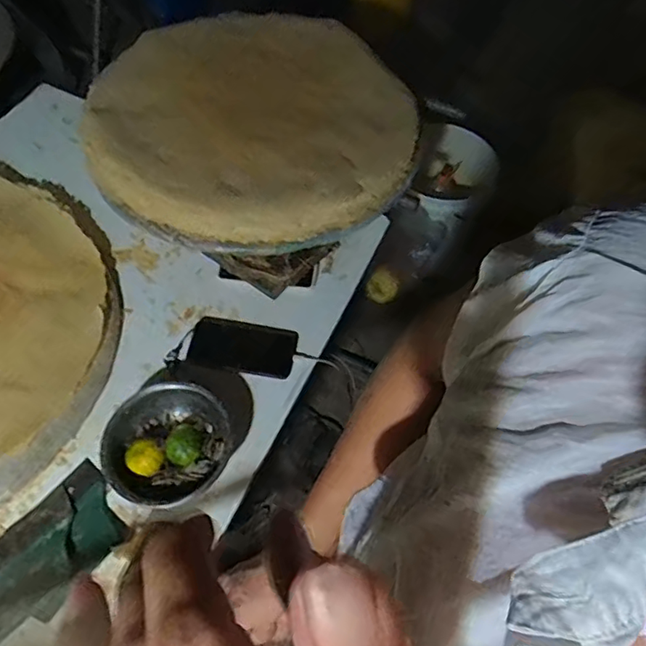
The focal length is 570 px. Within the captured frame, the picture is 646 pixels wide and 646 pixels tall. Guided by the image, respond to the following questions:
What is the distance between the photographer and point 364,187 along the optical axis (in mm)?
998

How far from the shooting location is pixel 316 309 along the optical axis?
96.6 centimetres

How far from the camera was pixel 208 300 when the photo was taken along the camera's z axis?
94.5cm

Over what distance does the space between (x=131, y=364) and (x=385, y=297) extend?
0.63m

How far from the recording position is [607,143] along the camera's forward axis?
1133mm

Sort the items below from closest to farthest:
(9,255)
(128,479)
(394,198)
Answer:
1. (128,479)
2. (9,255)
3. (394,198)

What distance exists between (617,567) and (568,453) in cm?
4.6

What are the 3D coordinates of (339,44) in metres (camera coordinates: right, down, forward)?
(0.033, -0.556, 1.124)

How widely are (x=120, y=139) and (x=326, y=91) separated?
40.0 centimetres

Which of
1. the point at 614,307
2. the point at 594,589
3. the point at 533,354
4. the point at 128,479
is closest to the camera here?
the point at 594,589

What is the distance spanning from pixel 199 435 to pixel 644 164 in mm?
1016

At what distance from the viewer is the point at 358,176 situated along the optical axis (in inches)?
39.26

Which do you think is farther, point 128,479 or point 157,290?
point 157,290

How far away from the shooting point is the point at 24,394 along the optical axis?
81.1cm

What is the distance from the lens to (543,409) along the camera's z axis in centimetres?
23.5

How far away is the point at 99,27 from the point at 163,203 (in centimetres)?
179.8

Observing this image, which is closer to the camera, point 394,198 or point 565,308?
point 565,308

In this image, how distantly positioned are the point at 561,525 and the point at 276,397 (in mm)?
667

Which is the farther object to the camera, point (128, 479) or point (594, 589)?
point (128, 479)

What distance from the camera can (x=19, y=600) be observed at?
0.68 m

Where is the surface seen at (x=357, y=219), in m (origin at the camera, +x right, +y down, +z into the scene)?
(0.061, -0.184, 1.008)

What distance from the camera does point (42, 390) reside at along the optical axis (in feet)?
2.68

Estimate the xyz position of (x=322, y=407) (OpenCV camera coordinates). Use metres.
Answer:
(-0.001, 0.232, 1.570)
